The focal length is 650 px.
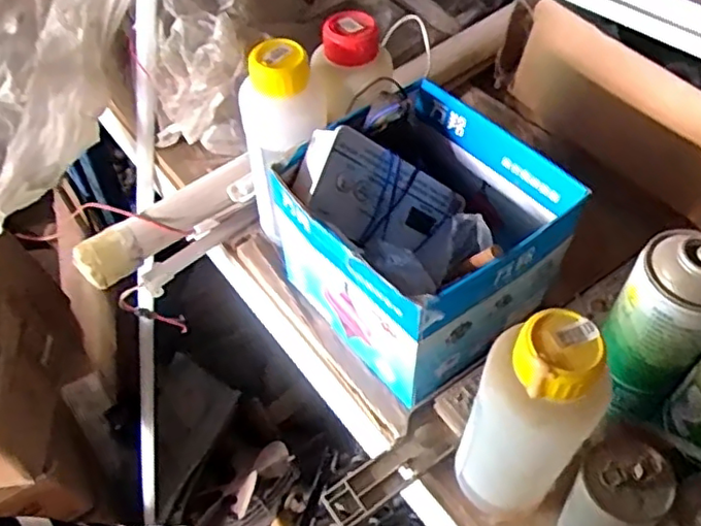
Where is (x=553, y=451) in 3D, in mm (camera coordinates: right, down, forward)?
(114, 106, 364)

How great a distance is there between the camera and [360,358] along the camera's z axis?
54.2 centimetres

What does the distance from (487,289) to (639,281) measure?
0.10m

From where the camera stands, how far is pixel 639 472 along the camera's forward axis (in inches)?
14.43

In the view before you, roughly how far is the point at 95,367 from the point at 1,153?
104.8cm

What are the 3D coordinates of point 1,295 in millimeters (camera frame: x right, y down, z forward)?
(-450, 42, 835)

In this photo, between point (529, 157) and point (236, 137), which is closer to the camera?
point (529, 157)

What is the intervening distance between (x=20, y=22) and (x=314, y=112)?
1.153 feet

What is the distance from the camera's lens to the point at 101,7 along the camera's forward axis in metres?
0.61

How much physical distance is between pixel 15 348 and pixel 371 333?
579 millimetres

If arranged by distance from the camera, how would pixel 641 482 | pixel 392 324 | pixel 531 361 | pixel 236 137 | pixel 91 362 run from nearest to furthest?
pixel 531 361 → pixel 641 482 → pixel 392 324 → pixel 236 137 → pixel 91 362

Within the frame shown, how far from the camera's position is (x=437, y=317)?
40.6 cm

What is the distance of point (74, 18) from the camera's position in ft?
2.02

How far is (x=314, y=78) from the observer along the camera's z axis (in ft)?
1.71

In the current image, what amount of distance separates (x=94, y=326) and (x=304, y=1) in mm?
1155

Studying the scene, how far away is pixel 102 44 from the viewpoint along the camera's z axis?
2.130 ft

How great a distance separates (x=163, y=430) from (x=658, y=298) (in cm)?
120.4

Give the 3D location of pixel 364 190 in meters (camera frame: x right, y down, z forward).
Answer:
(0.010, -0.055, 0.487)

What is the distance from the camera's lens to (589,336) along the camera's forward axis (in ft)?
1.08

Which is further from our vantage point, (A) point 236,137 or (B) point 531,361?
(A) point 236,137

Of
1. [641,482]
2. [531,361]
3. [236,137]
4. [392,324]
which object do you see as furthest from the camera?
[236,137]

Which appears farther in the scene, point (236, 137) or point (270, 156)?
point (236, 137)

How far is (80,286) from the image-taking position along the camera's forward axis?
1465mm
